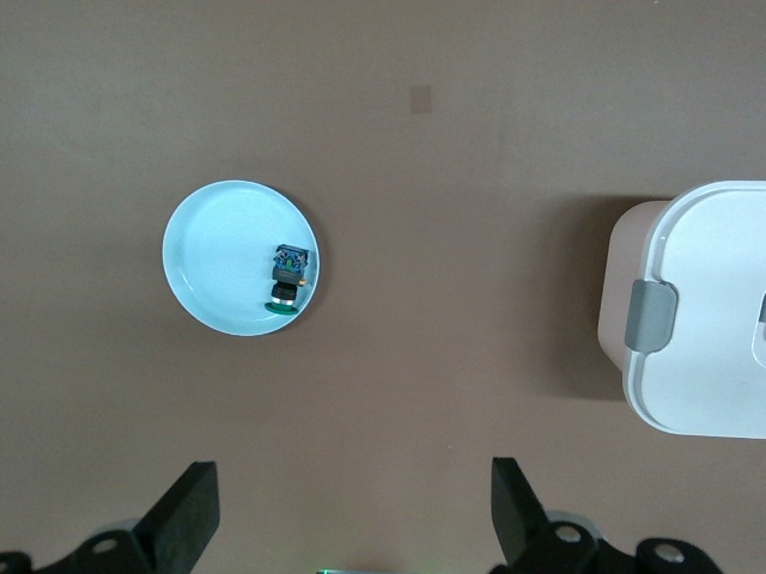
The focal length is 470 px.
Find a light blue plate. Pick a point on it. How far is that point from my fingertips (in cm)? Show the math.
Where the fingertips would meet: pixel (357, 467), depth ≈ 16.4 cm
Light blue plate: pixel (224, 232), depth ≈ 54.9 cm
Forward = object depth − fingertip depth = 54.9 − 16.4 = 38.5 cm
Right of the fingertips ≈ -18.2 cm
Down from the fingertips ≈ -13.3 cm
Distance = √(forward² + right² + down²) = √(38.5² + (-18.2)² + (-13.3)²) = 44.6 cm
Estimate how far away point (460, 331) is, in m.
0.58
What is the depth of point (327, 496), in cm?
63.7
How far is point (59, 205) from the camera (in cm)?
54.6
